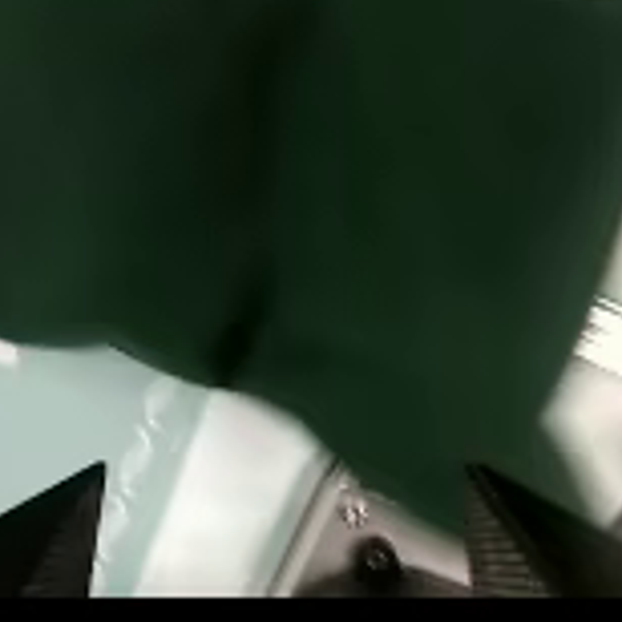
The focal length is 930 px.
[request] Quick check: how far is pixel x=78, y=555 from pixel x=107, y=195?
(1) 0.21 metres
(2) 0.33 metres
[reply] 1
[request] depth from camera for pixel x=329, y=401
(1) 0.12 metres
(2) 0.21 metres
(3) 0.39 metres
(4) 0.06 metres
[reply] 3
[request] Not the pixel distance, the real one: how far is pixel x=329, y=401 from pixel x=236, y=268?
(1) 0.07 metres
(2) 0.05 metres
[reply] 1
[request] Give an estimate of the distance between pixel x=361, y=159 and pixel x=619, y=502.
(1) 0.12 metres
(2) 0.20 metres
(3) 0.07 metres
[reply] 2
[request] What distance separates pixel x=78, y=555 from the camera?
(1) 0.11 metres
(2) 0.07 metres
(3) 0.18 metres
[reply] 3
[request] Quick one: depth of pixel x=107, y=195?
(1) 0.36 metres
(2) 0.67 metres
[reply] 1
[request] Let me know the depth of pixel x=361, y=159.
(1) 0.35 metres
(2) 0.23 metres
[reply] 1
[request] Need depth of pixel x=191, y=413 from the camera.
(1) 0.40 metres
(2) 0.78 metres
(3) 1.52 metres
[reply] 1
